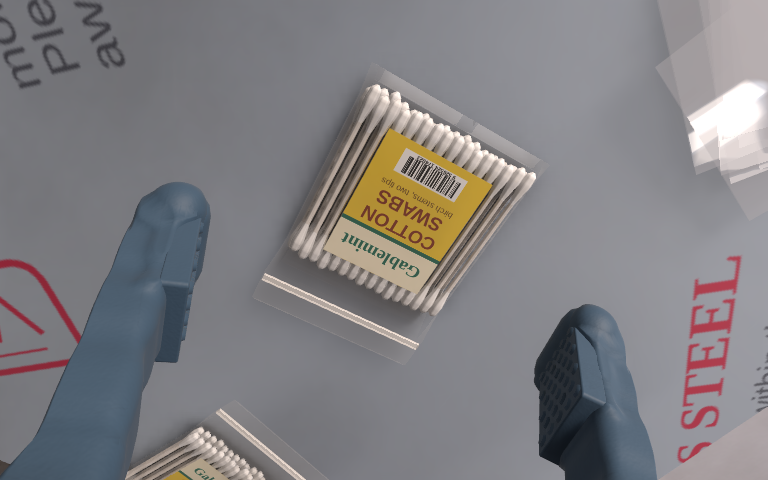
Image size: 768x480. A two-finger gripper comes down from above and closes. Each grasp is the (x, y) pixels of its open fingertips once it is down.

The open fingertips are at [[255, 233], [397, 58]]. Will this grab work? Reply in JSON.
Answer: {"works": false, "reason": "slips"}

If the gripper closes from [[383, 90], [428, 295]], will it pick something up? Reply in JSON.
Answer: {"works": false, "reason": "too_narrow"}

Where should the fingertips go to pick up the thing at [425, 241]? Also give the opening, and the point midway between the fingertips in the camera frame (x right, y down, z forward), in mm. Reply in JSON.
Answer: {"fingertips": [[303, 156], [497, 256]], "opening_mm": 90, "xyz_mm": [8, -13, 188]}

